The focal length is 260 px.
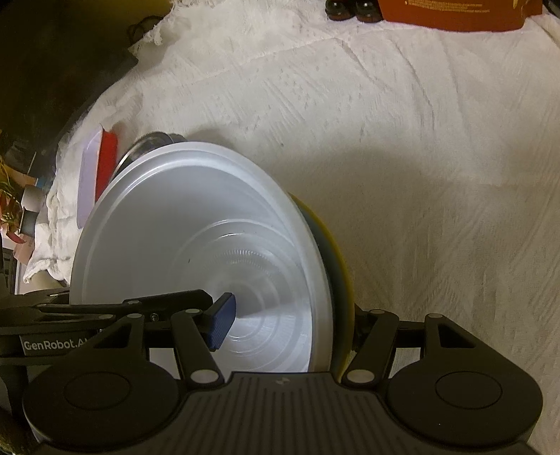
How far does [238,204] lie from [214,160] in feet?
0.109

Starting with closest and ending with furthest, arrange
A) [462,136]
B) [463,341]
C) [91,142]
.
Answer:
[463,341]
[462,136]
[91,142]

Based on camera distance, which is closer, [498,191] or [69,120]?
[498,191]

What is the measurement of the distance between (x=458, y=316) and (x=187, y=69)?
1.535 feet

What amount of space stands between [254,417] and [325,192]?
19.3 centimetres

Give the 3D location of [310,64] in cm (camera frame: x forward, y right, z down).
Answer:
(26.2, 3.5, -19.0)

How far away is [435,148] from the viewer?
0.588 ft

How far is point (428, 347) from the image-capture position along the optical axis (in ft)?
0.199

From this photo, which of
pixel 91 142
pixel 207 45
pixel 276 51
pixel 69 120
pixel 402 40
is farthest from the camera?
pixel 69 120

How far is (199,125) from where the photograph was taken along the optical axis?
325mm

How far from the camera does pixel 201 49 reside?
1.118ft

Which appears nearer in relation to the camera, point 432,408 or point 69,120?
point 432,408

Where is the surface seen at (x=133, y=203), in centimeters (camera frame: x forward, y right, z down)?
(11.8, -7.3, -1.2)

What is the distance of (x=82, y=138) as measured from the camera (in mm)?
474

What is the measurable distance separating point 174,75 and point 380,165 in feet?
1.194

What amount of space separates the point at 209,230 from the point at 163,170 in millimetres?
44

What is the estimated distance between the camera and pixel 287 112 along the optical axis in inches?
10.19

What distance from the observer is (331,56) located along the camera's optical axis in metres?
0.252

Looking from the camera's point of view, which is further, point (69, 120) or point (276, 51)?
point (69, 120)

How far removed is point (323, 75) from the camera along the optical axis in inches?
9.83

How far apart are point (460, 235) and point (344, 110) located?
0.153 meters

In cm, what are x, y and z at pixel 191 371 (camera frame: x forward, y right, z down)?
(5.4, -2.2, 3.5)

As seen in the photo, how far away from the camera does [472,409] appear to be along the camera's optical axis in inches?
1.34
